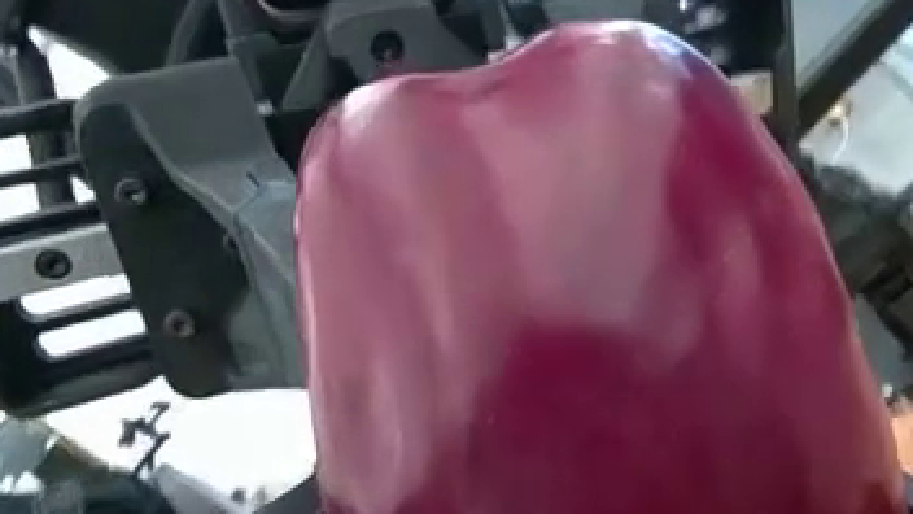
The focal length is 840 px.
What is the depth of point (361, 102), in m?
0.08
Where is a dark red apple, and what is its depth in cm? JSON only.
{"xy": [610, 484], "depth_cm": 7.2}
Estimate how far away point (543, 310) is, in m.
0.07
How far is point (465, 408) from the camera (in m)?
0.07
